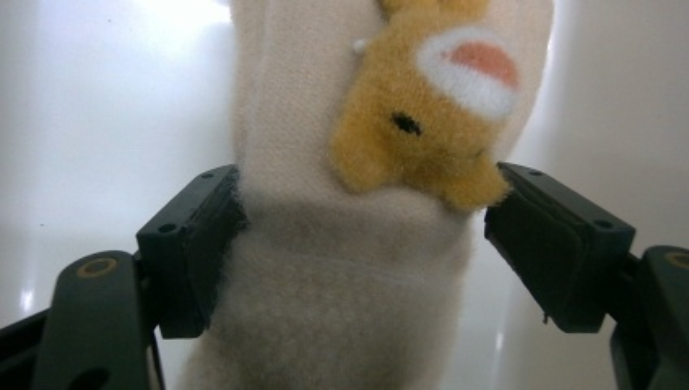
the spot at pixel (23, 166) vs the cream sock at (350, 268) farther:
The spot at pixel (23, 166)
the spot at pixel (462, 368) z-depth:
14.4 cm
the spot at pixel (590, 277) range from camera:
7.1 cm
